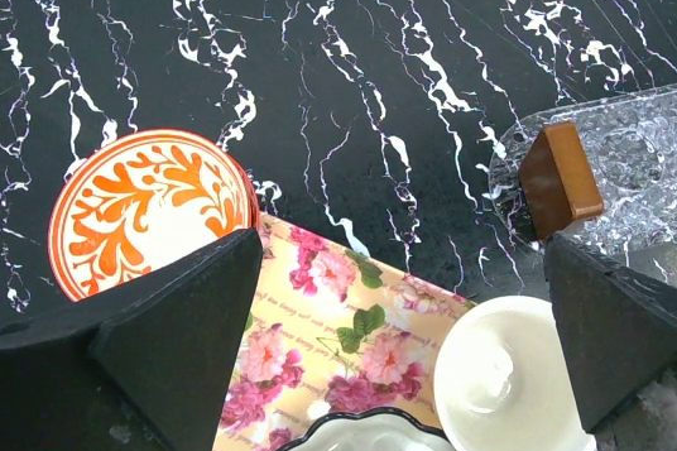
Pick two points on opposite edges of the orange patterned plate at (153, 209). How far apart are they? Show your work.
Real span: about 11.3 cm
Edge pixels: (48, 242), (237, 163)
Span in the image = sqrt((237 - 48)^2 + (242 - 163)^2) = 205 px
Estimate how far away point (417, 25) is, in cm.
41.0
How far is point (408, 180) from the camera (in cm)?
36.7
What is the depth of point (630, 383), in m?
0.093
